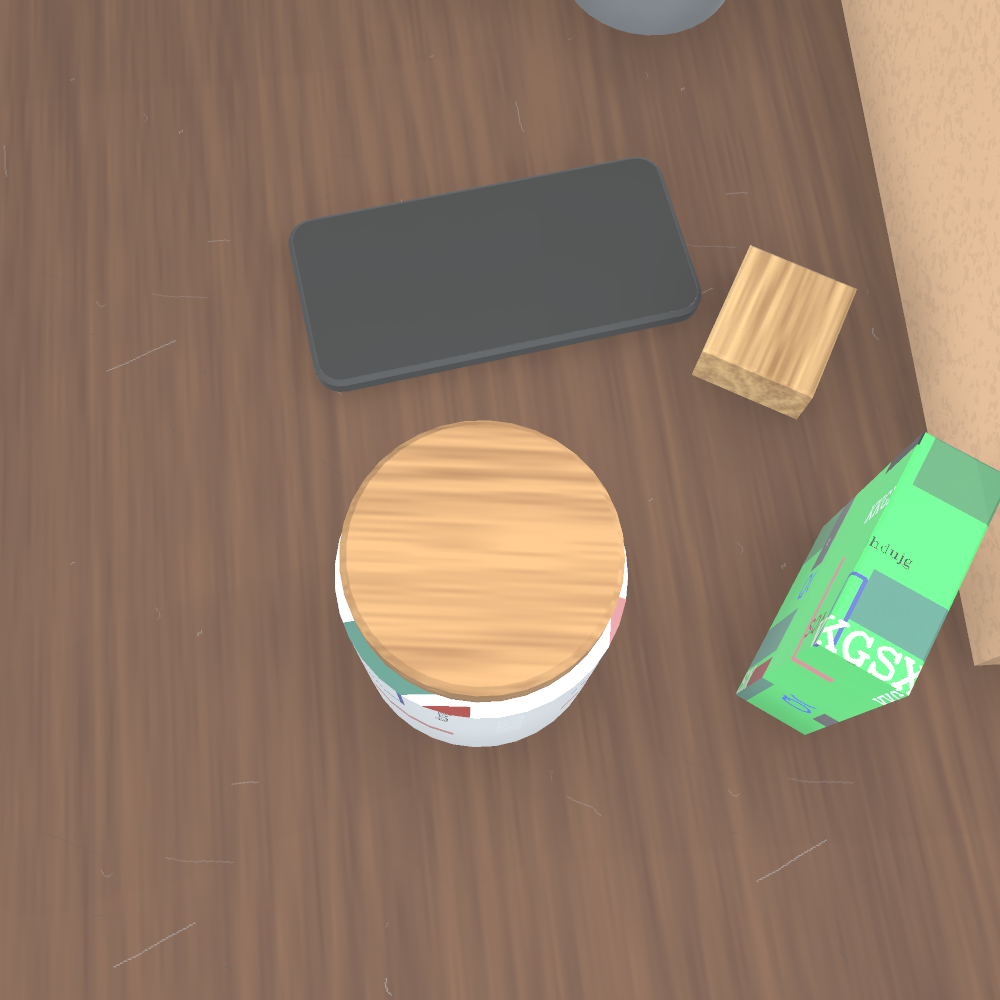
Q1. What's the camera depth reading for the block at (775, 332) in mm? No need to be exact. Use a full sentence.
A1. In this image, the depth of the block at (775, 332) is roughly 392 mm.

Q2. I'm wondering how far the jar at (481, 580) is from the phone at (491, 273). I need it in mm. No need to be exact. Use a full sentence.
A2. As the crow flies, the phone at (491, 273) to the jar at (481, 580) is 172 mm.

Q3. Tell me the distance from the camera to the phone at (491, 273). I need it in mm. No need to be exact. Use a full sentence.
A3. From the lens, the phone at (491, 273) is about 413 mm away.

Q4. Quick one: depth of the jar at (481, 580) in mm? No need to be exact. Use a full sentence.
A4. From where the picture was taken, the jar at (481, 580) is about 279 mm away.

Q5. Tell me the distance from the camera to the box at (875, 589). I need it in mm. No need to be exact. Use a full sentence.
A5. The box at (875, 589) appears at a camera distance of 289 mm.

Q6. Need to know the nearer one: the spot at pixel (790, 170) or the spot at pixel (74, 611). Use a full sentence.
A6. Between the spot at pixel (790, 170) and the spot at pixel (74, 611), the one closer to the camera is the spot at pixel (74, 611).

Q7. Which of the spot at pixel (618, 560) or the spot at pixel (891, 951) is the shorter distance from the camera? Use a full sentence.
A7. Between the spot at pixel (618, 560) and the spot at pixel (891, 951), the lens is nearest to the spot at pixel (618, 560).

